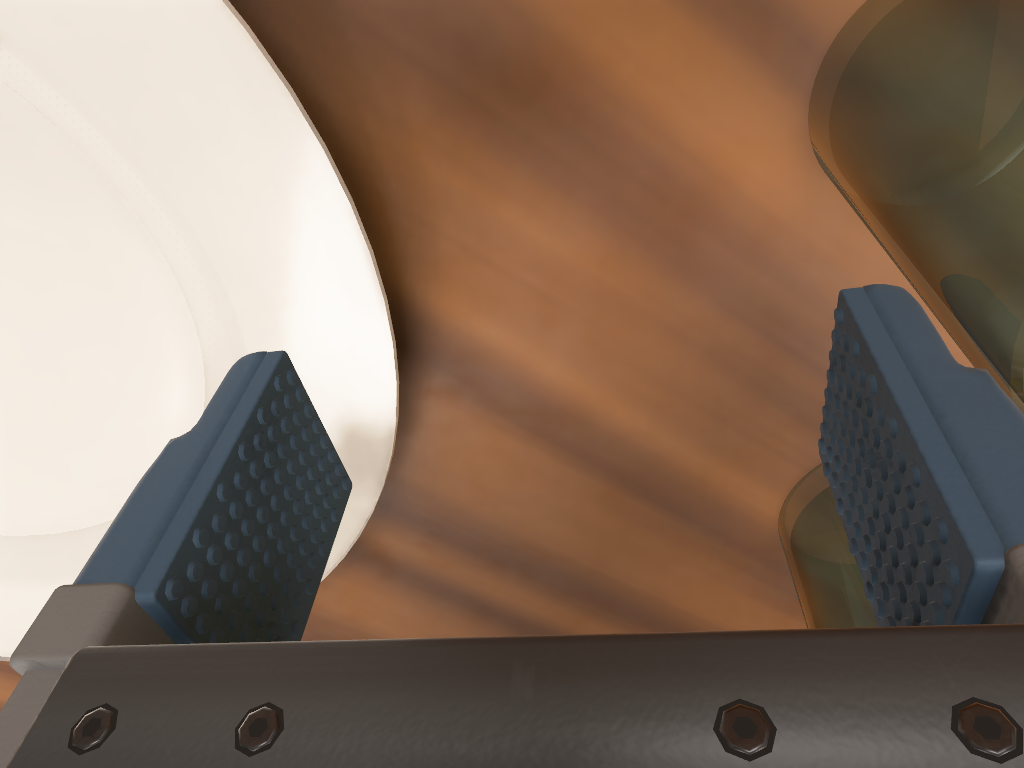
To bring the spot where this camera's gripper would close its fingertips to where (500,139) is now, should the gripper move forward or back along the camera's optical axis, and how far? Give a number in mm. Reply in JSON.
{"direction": "forward", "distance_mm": 28}

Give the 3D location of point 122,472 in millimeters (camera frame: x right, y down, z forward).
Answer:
(-121, 28, 217)

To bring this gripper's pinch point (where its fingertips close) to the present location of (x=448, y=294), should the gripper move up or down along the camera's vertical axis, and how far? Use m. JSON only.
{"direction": "up", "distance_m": 0.027}

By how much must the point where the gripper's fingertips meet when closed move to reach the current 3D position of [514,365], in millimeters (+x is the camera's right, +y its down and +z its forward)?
(-8, -8, 66)

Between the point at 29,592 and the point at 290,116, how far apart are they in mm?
200

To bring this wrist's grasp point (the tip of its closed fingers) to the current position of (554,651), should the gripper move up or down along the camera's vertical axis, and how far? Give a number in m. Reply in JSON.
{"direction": "down", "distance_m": 0.022}

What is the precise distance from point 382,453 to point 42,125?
10.9 cm

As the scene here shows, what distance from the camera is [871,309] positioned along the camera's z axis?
0.10m

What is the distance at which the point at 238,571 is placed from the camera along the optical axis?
107mm

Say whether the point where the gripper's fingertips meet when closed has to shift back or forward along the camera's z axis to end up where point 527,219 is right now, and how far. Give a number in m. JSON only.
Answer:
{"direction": "forward", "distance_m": 0.039}

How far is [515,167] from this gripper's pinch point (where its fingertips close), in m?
0.06

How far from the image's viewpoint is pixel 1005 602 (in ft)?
0.23

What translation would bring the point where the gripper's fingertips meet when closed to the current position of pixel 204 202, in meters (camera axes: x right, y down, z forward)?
(-0.076, -0.043, 0.021)

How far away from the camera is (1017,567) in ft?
0.23

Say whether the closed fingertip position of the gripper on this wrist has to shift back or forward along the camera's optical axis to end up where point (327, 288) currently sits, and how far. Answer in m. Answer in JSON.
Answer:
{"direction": "forward", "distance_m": 0.032}

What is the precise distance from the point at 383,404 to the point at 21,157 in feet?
0.32

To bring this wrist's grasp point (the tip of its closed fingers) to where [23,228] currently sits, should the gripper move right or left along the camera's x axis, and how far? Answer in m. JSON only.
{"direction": "left", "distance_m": 0.126}

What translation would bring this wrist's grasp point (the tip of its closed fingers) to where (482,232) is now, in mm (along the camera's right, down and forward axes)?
(-16, -41, 41)

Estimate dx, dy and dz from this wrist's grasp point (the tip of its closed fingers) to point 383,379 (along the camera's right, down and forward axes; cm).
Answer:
(-4.1, -0.4, 4.7)

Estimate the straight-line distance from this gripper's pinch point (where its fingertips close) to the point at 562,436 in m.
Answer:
0.08
